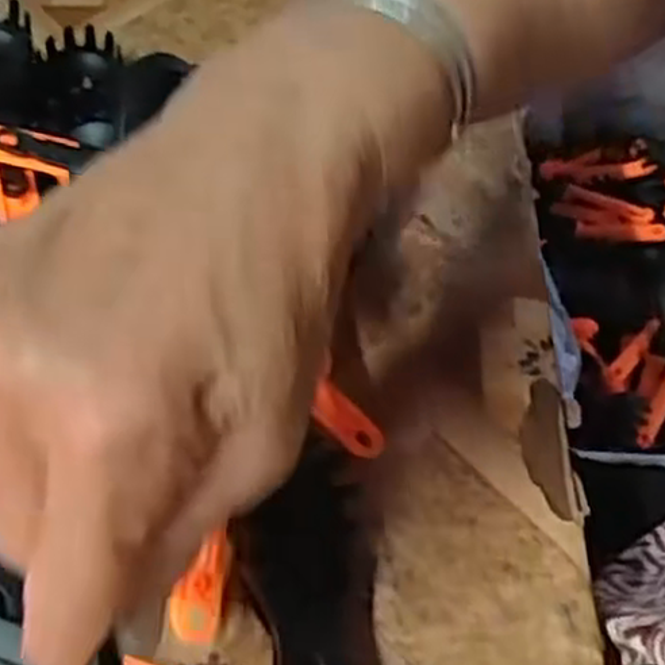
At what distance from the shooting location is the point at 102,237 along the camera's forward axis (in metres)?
0.209

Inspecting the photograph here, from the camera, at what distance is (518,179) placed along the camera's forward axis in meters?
0.450

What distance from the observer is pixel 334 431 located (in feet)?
1.206

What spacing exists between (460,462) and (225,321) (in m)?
0.187

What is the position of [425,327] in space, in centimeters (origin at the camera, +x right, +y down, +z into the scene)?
(3.7, -0.2, 40.5)

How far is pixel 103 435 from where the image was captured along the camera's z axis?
0.185 metres

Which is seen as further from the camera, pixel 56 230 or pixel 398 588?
pixel 398 588

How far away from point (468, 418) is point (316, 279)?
175 millimetres

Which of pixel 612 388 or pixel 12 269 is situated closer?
pixel 12 269

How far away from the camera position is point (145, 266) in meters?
0.201

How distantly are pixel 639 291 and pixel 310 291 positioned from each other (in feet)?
2.321

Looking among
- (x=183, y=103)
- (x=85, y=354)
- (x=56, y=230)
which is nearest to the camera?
(x=85, y=354)

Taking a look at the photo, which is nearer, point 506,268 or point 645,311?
point 506,268

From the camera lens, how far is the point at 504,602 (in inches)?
13.31

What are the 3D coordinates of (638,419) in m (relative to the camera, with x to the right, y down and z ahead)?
(0.236, 0.066, 0.799)

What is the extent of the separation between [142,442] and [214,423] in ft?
0.060

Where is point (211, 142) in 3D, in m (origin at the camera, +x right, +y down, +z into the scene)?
(-0.027, -0.042, 0.216)

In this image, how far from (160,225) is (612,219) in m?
0.768

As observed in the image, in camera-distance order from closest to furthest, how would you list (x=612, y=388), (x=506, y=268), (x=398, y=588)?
(x=398, y=588), (x=506, y=268), (x=612, y=388)

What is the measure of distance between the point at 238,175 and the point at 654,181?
789mm

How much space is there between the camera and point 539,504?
1.171ft

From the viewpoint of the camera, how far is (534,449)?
373 millimetres

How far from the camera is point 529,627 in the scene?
33.2 centimetres
